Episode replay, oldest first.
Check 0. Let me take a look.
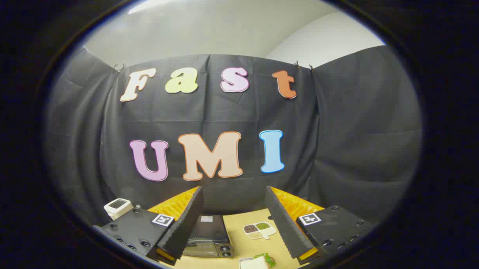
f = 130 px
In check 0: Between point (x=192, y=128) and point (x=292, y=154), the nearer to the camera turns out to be point (x=192, y=128).
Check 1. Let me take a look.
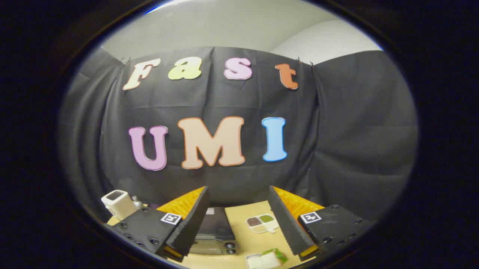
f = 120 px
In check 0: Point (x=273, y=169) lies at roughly 800mm from the camera.
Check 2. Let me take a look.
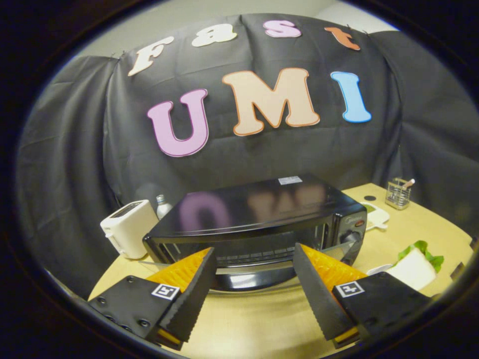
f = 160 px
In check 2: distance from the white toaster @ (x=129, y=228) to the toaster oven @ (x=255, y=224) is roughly 424mm
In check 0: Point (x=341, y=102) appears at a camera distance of 716mm.
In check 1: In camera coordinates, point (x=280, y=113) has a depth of 792mm.
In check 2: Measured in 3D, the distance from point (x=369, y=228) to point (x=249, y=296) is 387mm.
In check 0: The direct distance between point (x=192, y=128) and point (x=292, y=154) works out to 695mm.
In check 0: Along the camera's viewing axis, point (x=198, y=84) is 763mm out.
